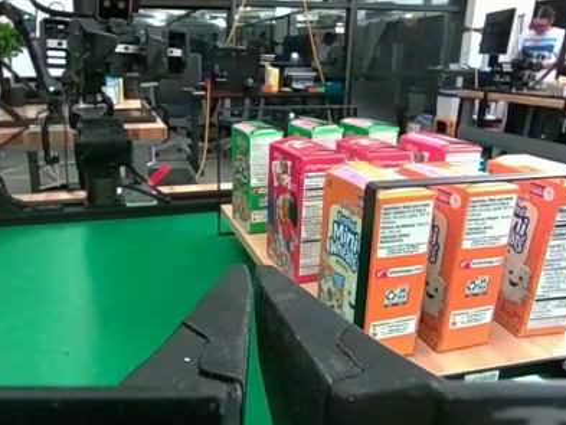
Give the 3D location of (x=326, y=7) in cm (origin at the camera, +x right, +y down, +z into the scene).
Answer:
(42.1, -206.4, 483.4)

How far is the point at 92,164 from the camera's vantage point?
2.277 ft

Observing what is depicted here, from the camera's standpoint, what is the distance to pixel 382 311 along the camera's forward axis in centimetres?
31.5

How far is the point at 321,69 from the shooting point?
4.966 meters

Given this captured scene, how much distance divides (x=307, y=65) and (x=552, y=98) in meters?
2.495

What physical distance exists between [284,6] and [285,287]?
5141 mm

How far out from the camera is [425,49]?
5.046 meters

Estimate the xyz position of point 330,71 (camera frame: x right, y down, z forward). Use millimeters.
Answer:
(478, -1475, 5025)

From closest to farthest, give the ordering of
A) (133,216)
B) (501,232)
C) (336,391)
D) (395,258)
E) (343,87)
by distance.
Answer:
(336,391), (395,258), (501,232), (133,216), (343,87)

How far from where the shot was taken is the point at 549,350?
35.5cm

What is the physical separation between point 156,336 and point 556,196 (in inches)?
12.80

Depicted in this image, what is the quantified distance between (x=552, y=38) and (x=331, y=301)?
3964mm

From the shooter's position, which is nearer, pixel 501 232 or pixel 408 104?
pixel 501 232

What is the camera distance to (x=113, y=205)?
0.718 m

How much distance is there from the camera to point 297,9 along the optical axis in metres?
4.833

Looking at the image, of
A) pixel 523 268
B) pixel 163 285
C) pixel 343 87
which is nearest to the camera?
pixel 523 268

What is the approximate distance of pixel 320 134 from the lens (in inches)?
21.24

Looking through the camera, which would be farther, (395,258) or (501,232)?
(501,232)

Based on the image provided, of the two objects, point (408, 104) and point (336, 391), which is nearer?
point (336, 391)

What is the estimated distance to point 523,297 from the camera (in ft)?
1.196

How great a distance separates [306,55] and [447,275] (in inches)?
193.19

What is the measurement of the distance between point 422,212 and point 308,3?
16.273 feet

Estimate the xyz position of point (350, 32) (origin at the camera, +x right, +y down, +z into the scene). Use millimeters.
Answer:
(669, -1828, 4902)
